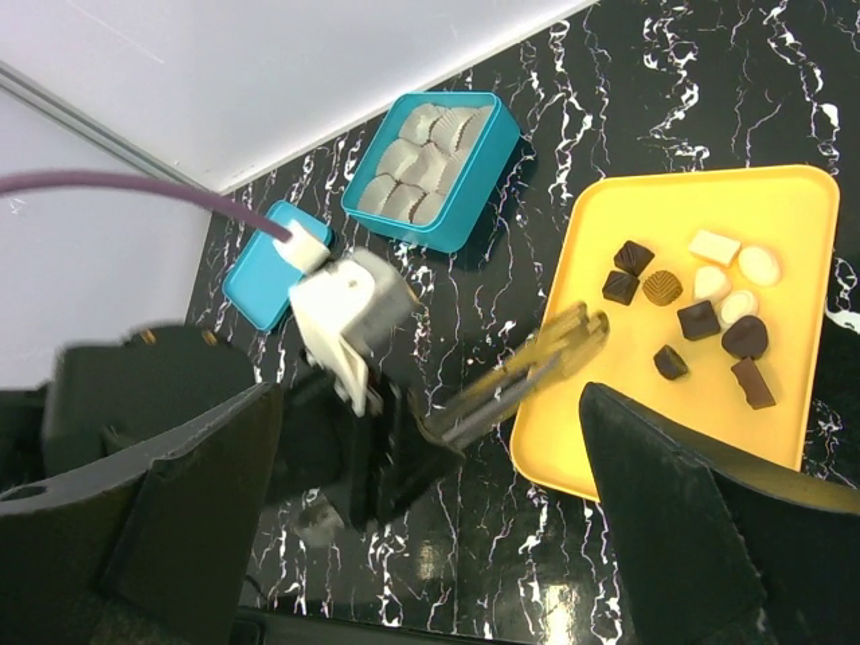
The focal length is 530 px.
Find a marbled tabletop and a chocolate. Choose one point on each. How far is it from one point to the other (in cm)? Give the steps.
Marbled tabletop: at (833, 81), depth ≈ 45.0 cm
Chocolate: at (698, 321), depth ≈ 42.3 cm
Difference in the image plane ≈ 24.6 cm
Depth difference = 45.0 − 42.3 = 2.7 cm
Distance = √(difference in the image plane² + depth difference²) = √(24.6² + 2.7²) = 24.7 cm
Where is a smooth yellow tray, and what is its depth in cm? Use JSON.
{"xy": [793, 217], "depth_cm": 42.5}
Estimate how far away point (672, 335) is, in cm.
44.7
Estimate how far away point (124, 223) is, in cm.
94.4
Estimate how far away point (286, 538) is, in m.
0.62
